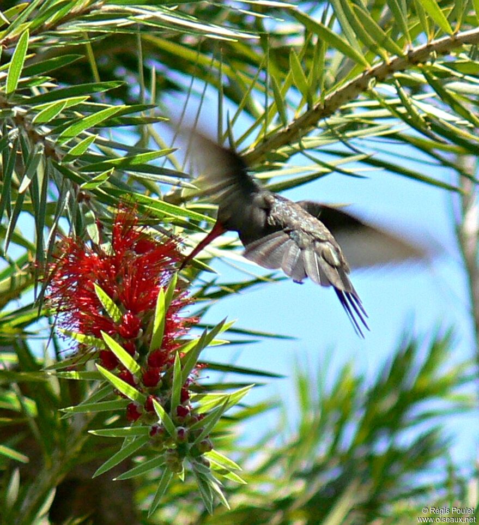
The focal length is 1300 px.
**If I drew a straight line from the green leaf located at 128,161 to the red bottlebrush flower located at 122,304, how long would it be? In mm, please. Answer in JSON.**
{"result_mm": 49}

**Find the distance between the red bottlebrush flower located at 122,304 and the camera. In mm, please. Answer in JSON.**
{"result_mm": 433}

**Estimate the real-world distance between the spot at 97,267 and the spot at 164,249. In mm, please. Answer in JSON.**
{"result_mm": 28}

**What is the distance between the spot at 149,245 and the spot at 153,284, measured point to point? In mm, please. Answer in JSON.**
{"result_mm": 20}

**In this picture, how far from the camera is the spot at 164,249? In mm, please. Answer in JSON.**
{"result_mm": 454}

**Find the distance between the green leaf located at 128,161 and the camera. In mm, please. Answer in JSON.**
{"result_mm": 442}

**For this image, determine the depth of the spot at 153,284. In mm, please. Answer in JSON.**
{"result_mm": 442}

